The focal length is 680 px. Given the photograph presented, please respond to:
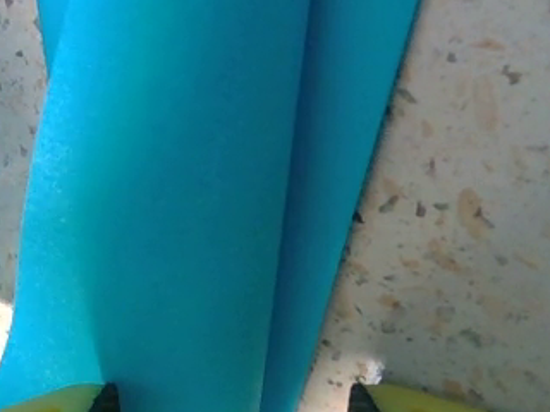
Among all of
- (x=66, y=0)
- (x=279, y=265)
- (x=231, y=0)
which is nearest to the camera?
(x=231, y=0)

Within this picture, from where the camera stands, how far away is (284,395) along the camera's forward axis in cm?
10.4

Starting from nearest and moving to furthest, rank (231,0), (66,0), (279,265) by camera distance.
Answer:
1. (231,0)
2. (279,265)
3. (66,0)

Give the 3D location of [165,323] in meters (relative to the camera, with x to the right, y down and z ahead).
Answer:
(-0.015, 0.016, 0.094)

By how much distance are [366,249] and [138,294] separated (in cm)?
3.2

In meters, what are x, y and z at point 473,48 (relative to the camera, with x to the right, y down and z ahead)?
(0.022, -0.018, 0.076)

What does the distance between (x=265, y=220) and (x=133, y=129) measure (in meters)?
0.02

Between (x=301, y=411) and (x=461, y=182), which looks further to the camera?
(x=301, y=411)

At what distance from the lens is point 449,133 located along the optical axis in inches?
3.15

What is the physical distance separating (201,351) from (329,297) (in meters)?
0.02

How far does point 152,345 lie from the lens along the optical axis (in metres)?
0.10

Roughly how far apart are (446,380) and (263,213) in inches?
1.23

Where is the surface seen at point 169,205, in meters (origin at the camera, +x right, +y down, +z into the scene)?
(-0.014, 0.000, 0.088)

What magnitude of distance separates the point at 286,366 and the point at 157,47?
0.05 metres

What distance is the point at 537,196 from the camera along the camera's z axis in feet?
0.25

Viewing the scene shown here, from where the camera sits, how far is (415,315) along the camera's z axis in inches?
3.50

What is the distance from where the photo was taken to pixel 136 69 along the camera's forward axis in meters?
0.08

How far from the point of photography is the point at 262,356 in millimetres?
99

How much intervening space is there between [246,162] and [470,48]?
0.03 metres

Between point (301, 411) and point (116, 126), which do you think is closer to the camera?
point (116, 126)

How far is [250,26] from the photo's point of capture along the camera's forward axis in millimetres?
80

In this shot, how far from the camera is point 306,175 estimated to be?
0.303 ft
